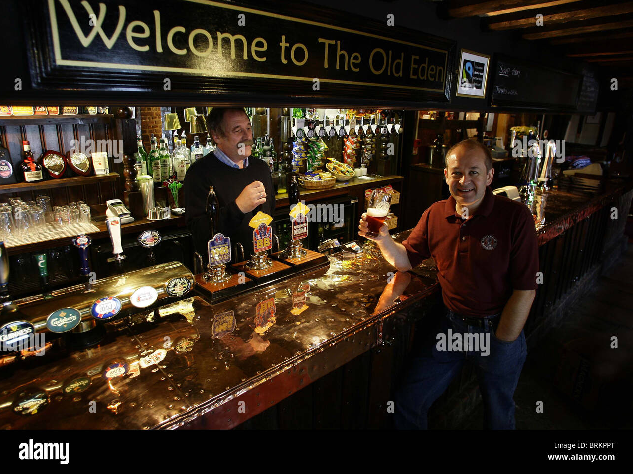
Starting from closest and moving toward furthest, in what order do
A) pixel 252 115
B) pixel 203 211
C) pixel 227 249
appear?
pixel 227 249 < pixel 203 211 < pixel 252 115

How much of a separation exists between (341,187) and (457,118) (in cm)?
425

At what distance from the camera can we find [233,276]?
206cm

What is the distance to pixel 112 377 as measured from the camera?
4.47ft

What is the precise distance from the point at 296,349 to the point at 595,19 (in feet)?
10.6

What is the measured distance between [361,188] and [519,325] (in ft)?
11.1

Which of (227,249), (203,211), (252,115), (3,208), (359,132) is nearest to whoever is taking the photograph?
(227,249)

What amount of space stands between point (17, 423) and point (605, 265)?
6675 mm

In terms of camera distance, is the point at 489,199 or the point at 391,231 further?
the point at 391,231

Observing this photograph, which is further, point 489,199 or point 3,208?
point 3,208

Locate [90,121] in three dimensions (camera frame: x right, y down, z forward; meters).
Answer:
(-1.91, -0.98, 3.35)

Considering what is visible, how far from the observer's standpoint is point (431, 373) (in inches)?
86.6

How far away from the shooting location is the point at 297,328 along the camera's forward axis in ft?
5.64

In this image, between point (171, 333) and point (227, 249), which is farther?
point (227, 249)

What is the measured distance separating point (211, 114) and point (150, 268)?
117 cm

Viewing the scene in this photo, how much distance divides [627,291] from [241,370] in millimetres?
5616

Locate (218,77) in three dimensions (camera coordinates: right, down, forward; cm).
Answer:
(-41, -66, 164)

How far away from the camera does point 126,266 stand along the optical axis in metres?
3.30

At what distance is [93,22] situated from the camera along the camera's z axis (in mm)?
1308

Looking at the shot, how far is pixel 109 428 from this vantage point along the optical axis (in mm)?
1151

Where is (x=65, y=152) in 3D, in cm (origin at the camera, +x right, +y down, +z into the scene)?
(-218, -73, 344)

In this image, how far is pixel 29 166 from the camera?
311 centimetres

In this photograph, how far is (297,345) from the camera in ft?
5.22
